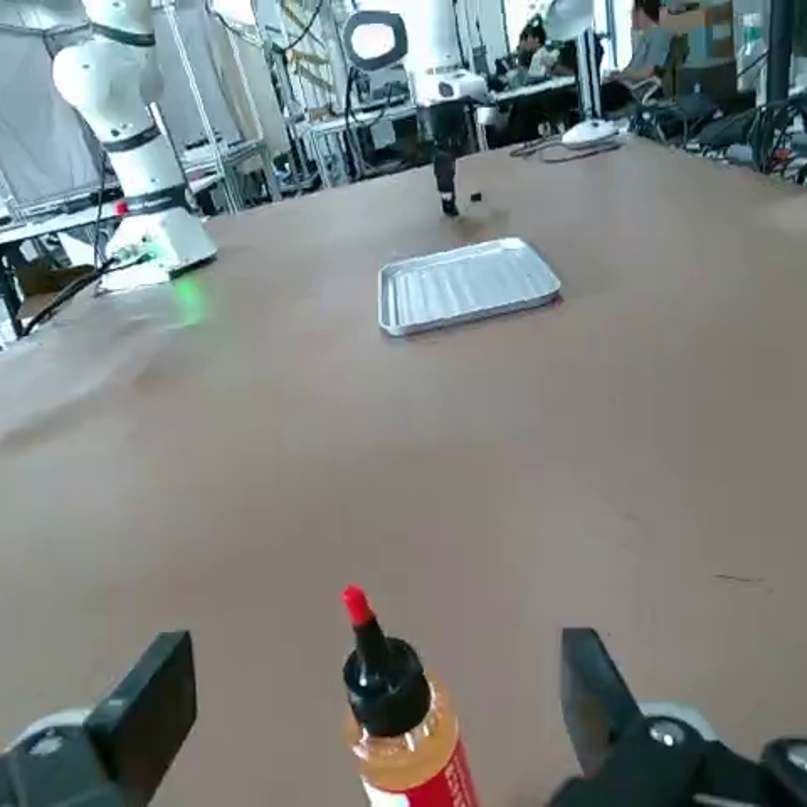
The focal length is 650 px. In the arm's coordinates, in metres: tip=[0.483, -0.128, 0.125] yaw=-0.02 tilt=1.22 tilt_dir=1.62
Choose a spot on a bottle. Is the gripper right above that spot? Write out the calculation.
Bottle: pixel (404, 735)
Where the gripper would land: (425, 757)
Offset right in the image ≈ -0.004 m
Offset up in the image ≈ 0.003 m
Image right, in the arm's axes = (cos(yaw), sin(yaw)) = (cos(-0.02), sin(-0.02)) = (1.000, -0.020)
Image up, in the arm's axes = (-sin(yaw), cos(yaw)) = (0.020, 1.000)
Move = offset right · image right + offset up · image up = -0.004 · (1.000, -0.020) + 0.003 · (0.020, 1.000) = (-0.004, 0.003) m
Goal = tip + move = (0.483, -0.128) + (-0.004, 0.003) = (0.479, -0.125) m
Length of the move = √((-0.004)² + 0.003²) = 0.005 m
Lined up (within 0.02 m)? 0.005 < 0.02, so yes
